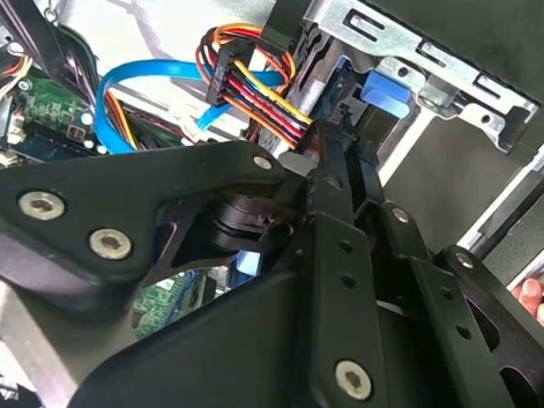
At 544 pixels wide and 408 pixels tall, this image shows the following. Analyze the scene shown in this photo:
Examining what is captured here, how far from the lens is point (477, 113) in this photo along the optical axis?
0.155 meters

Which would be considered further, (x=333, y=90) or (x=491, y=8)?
(x=333, y=90)

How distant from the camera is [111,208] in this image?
3.07 inches

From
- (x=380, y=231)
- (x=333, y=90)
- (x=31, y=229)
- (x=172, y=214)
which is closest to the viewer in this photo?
(x=31, y=229)

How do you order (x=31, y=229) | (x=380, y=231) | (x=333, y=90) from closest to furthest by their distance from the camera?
(x=31, y=229), (x=380, y=231), (x=333, y=90)

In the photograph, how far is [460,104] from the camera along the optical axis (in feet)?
0.510

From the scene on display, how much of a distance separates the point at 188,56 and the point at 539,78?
0.231 m

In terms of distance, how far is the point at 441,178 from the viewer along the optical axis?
0.238 metres

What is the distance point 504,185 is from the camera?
0.164 metres

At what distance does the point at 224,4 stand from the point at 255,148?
208mm

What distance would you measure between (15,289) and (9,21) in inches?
5.80

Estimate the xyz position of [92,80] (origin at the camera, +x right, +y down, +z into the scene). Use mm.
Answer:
(-93, -64, 242)

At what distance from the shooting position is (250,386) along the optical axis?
2.55 inches

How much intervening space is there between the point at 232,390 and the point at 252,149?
0.063 m

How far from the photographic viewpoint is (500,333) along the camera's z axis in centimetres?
10.0

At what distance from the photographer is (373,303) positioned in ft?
0.260

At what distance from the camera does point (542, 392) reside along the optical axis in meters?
0.086

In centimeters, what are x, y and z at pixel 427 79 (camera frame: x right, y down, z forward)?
(5.4, -4.3, 15.4)

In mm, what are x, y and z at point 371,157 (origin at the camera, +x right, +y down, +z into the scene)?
(32, -15, 147)

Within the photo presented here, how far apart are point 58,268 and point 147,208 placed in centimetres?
1.9

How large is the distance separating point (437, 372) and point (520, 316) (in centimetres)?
3.8

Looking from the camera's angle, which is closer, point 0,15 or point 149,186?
point 149,186
